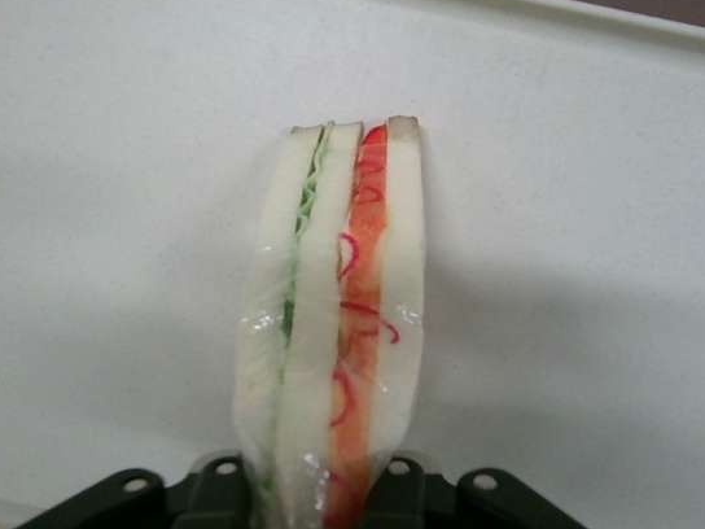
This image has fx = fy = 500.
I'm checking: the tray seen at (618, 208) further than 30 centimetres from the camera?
No.
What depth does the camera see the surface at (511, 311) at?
19.7 centimetres.
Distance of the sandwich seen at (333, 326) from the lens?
12.2 centimetres.
